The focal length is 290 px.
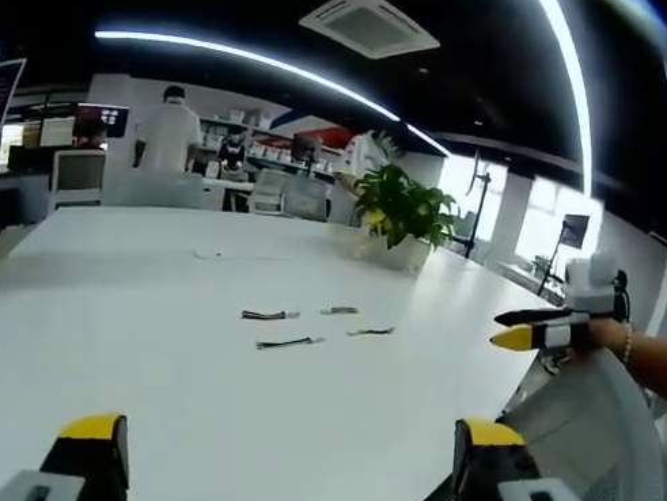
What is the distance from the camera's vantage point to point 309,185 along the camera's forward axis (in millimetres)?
3035

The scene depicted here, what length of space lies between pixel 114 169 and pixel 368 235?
101.2cm

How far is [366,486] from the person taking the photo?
17.0cm

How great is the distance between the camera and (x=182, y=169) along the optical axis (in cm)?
237.0

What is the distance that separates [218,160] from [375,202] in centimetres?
529.2

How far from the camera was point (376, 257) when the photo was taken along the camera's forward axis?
0.928 metres

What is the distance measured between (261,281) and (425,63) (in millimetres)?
3926

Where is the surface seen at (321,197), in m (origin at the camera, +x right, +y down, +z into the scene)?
(-0.126, -0.578, 3.091)

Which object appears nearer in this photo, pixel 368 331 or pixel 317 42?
pixel 368 331

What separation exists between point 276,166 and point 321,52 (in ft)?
9.750

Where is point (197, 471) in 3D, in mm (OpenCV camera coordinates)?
(-94, 157, 142)

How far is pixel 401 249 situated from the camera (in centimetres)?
89.0

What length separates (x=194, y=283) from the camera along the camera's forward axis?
445 millimetres

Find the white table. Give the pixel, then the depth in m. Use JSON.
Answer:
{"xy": [136, 359], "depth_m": 0.230}

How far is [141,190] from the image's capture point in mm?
952

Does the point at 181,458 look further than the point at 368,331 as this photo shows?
No

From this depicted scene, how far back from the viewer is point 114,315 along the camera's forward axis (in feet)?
0.928

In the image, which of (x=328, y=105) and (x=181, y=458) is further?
(x=328, y=105)
